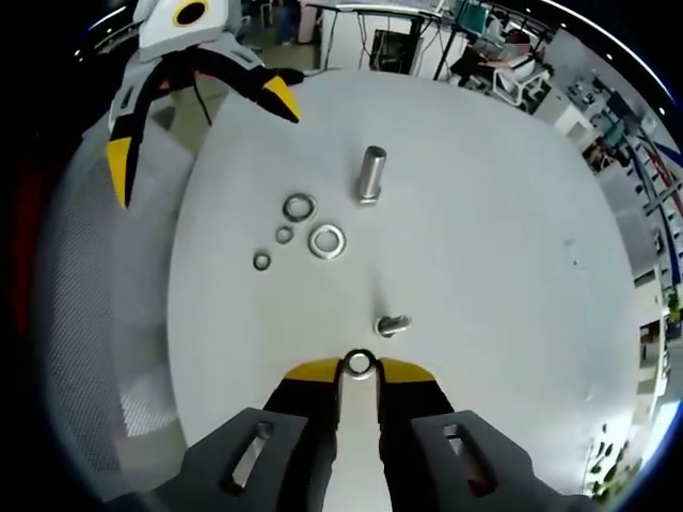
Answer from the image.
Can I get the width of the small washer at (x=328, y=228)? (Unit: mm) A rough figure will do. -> 36
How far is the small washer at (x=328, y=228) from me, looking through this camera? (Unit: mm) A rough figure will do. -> 221
